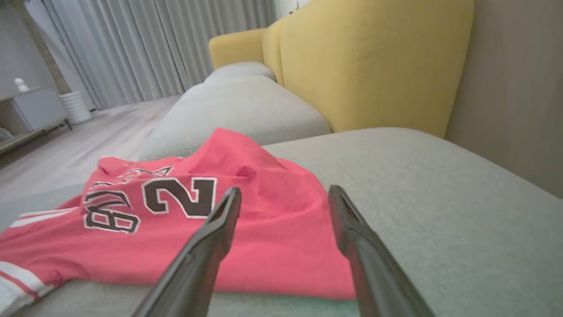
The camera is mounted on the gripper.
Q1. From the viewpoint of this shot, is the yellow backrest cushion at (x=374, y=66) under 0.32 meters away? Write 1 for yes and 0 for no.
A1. 0

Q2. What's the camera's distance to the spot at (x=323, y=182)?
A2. About 27 centimeters

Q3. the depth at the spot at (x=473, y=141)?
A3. About 55 centimeters

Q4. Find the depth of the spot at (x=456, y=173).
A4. About 27 centimeters

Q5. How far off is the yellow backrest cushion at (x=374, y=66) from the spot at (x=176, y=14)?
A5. About 341 centimeters

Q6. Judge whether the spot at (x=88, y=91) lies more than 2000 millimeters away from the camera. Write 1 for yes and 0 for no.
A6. 1

